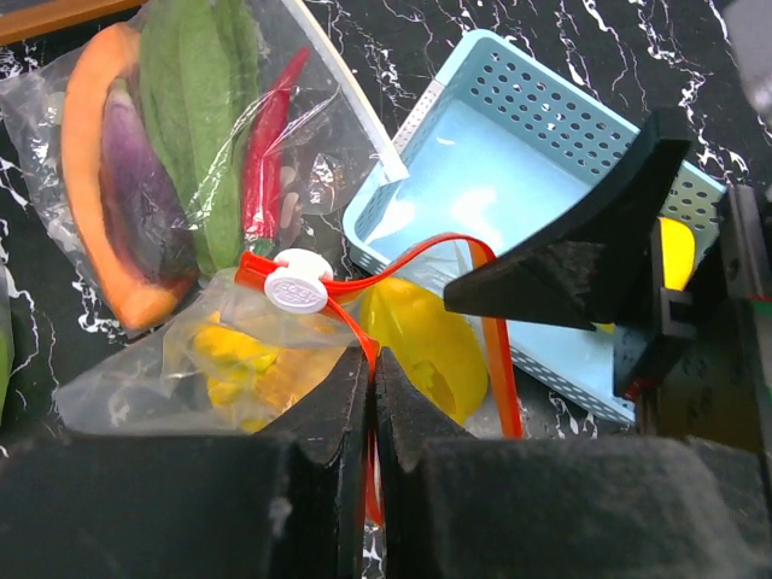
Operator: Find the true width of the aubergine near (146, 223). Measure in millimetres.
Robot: Close to 50 millimetres.
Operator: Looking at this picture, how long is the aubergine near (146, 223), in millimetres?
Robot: Maybe 135 millimetres.
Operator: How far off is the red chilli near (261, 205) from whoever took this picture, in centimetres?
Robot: Maybe 35.8 centimetres.
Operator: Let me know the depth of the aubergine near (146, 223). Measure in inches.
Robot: It's 12.8 inches away.
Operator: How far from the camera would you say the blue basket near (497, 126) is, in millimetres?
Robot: About 449 millimetres from the camera.
